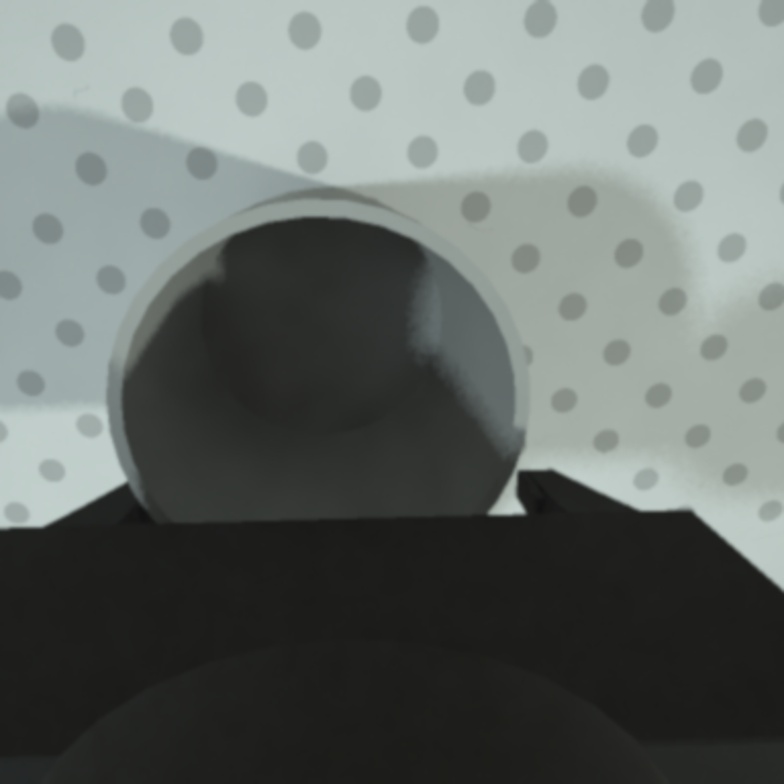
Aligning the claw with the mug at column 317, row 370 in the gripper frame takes 8 millimeters left and 17 millimeters up.
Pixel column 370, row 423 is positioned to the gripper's right.
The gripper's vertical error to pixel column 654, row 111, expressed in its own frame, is 100 millimeters up.
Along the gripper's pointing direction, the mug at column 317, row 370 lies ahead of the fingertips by 54 millimeters.
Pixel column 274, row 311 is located 69 millimeters from the end effector's fingertips.
